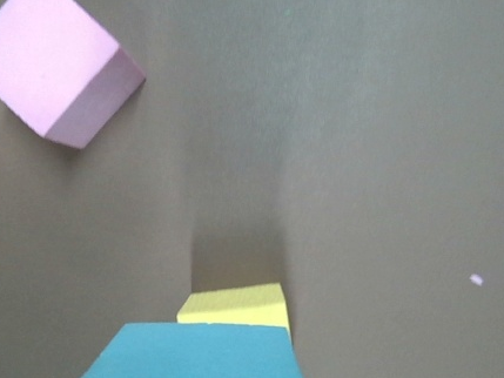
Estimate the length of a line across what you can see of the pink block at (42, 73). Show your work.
True size ~ 6.3 cm
Opposite edges: (10, 108), (94, 19)
Apparent size = sqrt((94 - 10)**2 + (108 - 19)**2) = 122 px
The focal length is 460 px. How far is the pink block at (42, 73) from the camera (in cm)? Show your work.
Depth = focal length * true size / apparent size = 460 * 6.3 / 122 = 23.8 cm
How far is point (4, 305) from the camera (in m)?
0.313
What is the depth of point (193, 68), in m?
0.288
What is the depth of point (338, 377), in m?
0.307
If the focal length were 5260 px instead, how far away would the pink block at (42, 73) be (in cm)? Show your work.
Depth = focal length * true size / apparent size = 5260 * 6.3 / 122 = 271.6 cm
